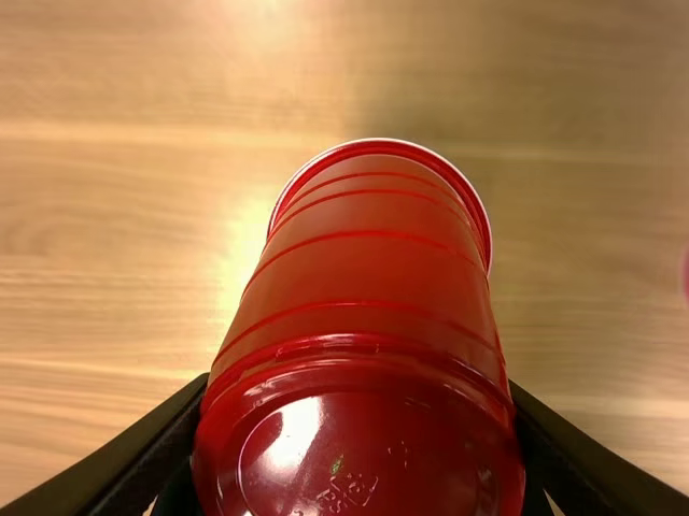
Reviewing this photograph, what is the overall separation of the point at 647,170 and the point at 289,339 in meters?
0.274

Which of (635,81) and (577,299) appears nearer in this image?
(635,81)

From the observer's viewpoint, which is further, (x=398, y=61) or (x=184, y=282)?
(x=184, y=282)

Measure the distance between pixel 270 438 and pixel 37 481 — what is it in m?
0.373

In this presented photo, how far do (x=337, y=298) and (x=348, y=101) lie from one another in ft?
0.678

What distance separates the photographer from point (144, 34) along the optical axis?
24.7 centimetres

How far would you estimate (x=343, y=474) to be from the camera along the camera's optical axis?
0.066m

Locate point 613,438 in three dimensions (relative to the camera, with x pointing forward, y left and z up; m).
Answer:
(0.291, -0.185, -0.127)

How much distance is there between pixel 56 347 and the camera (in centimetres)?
29.7

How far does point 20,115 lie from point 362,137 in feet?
0.704

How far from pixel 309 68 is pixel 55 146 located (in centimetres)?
16.9

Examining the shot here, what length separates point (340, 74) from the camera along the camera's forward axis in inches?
9.74

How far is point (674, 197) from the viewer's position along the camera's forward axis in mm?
254

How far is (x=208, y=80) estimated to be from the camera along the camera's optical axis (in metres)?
0.252

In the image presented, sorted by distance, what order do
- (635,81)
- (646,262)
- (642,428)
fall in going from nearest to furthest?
(635,81)
(646,262)
(642,428)

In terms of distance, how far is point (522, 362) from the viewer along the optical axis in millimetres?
282

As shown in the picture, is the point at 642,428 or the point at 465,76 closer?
the point at 465,76

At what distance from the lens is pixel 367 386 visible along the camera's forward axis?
0.204 feet

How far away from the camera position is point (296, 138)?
0.257 m

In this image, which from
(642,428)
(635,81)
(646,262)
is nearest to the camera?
(635,81)

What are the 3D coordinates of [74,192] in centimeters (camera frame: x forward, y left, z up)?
(27.1, 17.8, 4.1)

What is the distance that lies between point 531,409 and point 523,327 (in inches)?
8.85

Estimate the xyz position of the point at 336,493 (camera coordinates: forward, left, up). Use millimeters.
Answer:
(67, 2, -38)
